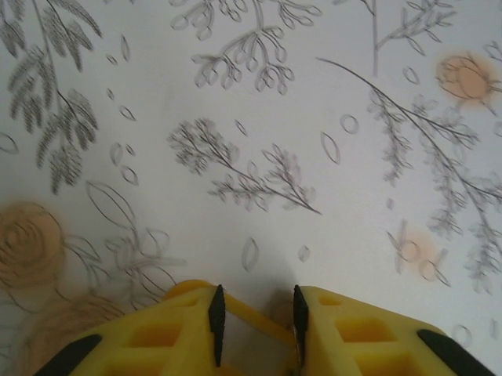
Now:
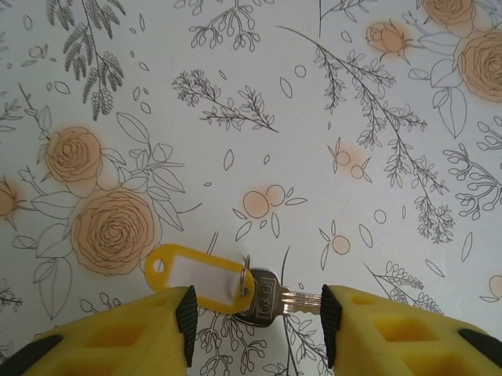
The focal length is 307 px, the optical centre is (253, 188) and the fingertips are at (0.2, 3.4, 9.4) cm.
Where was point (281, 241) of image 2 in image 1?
out of view
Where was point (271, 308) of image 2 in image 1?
out of view
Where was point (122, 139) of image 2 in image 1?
[95, 222]
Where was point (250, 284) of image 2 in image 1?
out of view
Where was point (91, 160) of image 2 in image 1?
[48, 255]
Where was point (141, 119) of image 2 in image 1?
[123, 192]
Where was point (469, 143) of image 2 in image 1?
out of view
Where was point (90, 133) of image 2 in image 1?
[47, 213]
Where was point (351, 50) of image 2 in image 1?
[418, 95]
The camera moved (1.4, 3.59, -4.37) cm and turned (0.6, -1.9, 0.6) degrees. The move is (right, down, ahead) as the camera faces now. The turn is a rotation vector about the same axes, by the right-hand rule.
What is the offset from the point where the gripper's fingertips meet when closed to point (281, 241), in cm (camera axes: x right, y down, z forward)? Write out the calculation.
In image 1: out of view, so can't triangulate
Depth: about 13.8 cm
Right of the camera = (x - centre x) * depth / focal length = (281 - 253) * 13.8 / 307 = 1.3 cm
Down from the camera = (y - centre y) * depth / focal length = (241 - 188) * 13.8 / 307 = 2.4 cm
From the fingertips = (right, down, depth) - fingertips = (1.3, 2.4, 13.8) - (0.2, 3.4, 9.4) = (1.1, -1.0, 4.4) cm
Would closing now pinch that exact spot? no
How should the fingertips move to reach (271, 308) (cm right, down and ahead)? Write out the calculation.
In image 1: out of view, so can't triangulate
Depth: about 13.2 cm
Right of the camera = (x - centre x) * depth / focal length = (271 - 253) * 13.2 / 307 = 0.8 cm
Down from the camera = (y - centre y) * depth / focal length = (308 - 188) * 13.2 / 307 = 5.2 cm
From the fingertips = (right, down, depth) - fingertips = (0.8, 5.2, 13.2) - (0.2, 3.4, 9.4) = (0.6, 1.8, 3.8) cm
Would closing now pinch that exact spot? no
